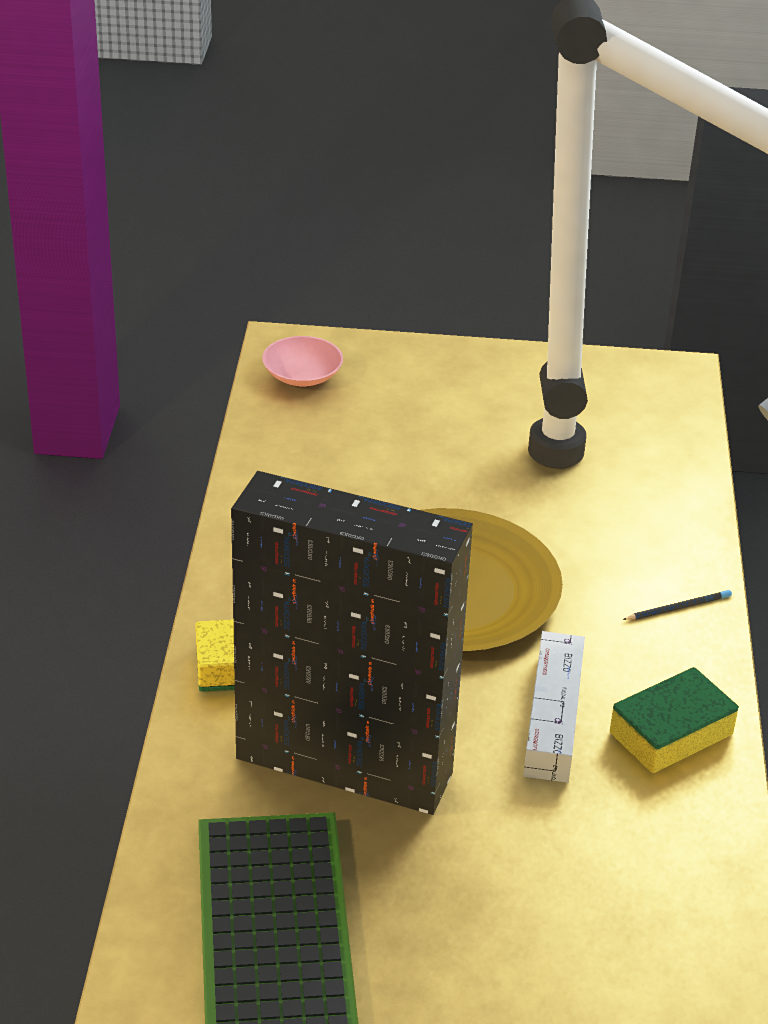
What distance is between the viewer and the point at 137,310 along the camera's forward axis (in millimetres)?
3898

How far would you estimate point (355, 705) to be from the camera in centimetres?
176.7

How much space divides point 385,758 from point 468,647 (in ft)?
0.74

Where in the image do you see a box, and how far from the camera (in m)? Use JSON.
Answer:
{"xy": [554, 707], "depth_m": 1.888}

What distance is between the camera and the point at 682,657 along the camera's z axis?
2010mm

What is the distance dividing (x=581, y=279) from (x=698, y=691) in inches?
19.68

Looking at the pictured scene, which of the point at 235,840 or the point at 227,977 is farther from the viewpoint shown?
the point at 235,840

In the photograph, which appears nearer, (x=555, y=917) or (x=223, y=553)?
(x=555, y=917)

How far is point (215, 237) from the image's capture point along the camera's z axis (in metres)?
4.14

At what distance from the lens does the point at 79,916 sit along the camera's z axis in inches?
104.33

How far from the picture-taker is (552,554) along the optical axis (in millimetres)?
2139

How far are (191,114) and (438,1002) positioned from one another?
3.31m

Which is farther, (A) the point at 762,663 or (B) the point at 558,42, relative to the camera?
(A) the point at 762,663

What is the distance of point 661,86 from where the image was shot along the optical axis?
76.31 inches

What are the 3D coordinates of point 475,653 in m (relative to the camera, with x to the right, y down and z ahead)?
(0.097, 0.150, 2.004)

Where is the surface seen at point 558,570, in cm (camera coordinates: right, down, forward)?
(19.2, 6.4, 208.5)

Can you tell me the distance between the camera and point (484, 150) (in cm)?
450.9

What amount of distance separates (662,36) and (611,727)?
265.3 centimetres
